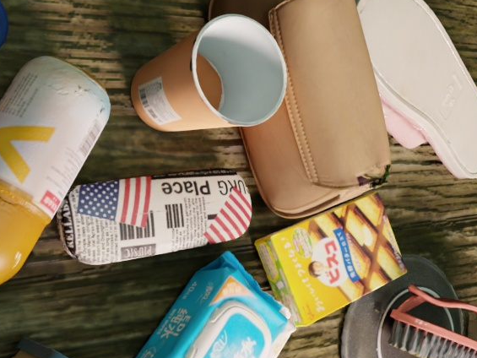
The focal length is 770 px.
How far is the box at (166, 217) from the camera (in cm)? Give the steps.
Endpoints: (58, 228), (251, 203)
True size ~ 15.6 cm
Apparent size = sqrt((251 - 58)**2 + (228 - 203)**2) = 195 px
Depth = focal length * true size / apparent size = 770 * 15.6 / 195 = 61.6 cm
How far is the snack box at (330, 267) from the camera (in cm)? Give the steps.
Endpoints: (271, 288), (395, 236)
True size ~ 12.6 cm
Apparent size = sqrt((395 - 271)**2 + (288 - 236)**2) = 134 px
Depth = focal length * true size / apparent size = 770 * 12.6 / 134 = 72.4 cm
